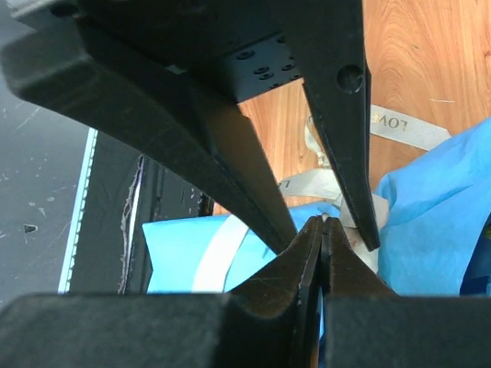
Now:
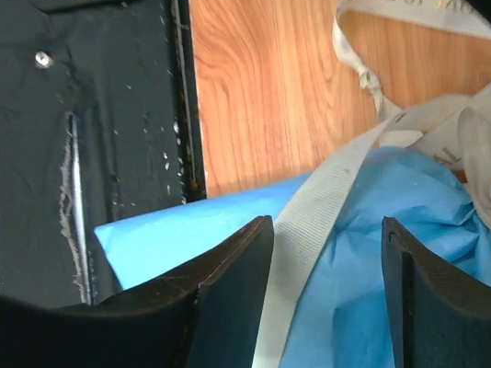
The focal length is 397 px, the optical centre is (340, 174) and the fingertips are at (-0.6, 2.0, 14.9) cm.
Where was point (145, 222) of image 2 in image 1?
[171, 223]
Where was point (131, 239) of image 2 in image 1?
[161, 232]
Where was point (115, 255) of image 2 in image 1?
[149, 239]
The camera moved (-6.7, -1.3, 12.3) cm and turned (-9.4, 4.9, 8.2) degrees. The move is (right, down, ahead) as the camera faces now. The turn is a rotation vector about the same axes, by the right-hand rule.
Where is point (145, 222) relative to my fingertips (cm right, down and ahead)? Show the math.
Same point in image 1: (171, 223)
Lens distortion: small
Corrected for the turn = (171, 223) rotated by (9.4, -4.9, -8.2) degrees = (136, 185)
Parallax in y = 185 − 222 = -37 px
Pixels from centre = 185 − 174 = 11 px
Depth = (focal length × move down − pixels from centre × move ahead) / parallax = (397 × (-1.3) − 11 × 12.3) / (-37) = (-516.1 − 135.3) / (-37) = -651.4 / (-37) = 17.6 cm
Right of the camera = (x − centre x) × depth / focal length = (145 − 340) × 17.6 / 397 = -8.6 cm
Down from the camera = (y − centre y) × depth / focal length = (222 − 174) × 17.6 / 397 = 2.1 cm
From the fingertips = (right, down, depth) − fingertips = (-8.6, 2.1, 17.6) − (-0.6, 2.0, 14.9) = (-8.0, 0.1, 2.7) cm
Between the fingers? no
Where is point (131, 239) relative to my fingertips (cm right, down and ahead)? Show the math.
Same point in image 1: (161, 232)
Lens distortion: small
Corrected for the turn = (161, 232) rotated by (9.4, -4.9, -8.2) degrees = (128, 196)
Parallax in y = 196 − 239 = -43 px
Pixels from centre = 196 − 174 = 22 px
Depth = (focal length × move down − pixels from centre × move ahead) / parallax = (397 × (-1.3) − 22 × 12.3) / (-43) = (-516.1 − 270.6) / (-43) = -786.7 / (-43) = 18.3 cm
Right of the camera ≈ -9.8 cm
Down from the camera ≈ 3.0 cm
From the fingertips = (right, down, depth) − fingertips = (-9.8, 3.0, 18.3) − (-0.6, 2.0, 14.9) = (-9.2, 1.0, 3.4) cm
Between the fingers? no
